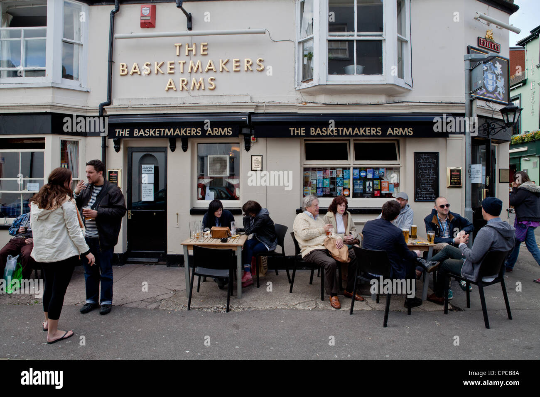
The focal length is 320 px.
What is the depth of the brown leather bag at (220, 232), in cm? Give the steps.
Endpoints: (210, 232), (230, 233)
True size ≈ 33.0 cm
Size in pixels = sqrt((230 - 210)^2 + (233 - 232)^2) = 20 px
Depth = focal length * true size / size in pixels = 320 * 33.0 / 20 = 528.0 cm
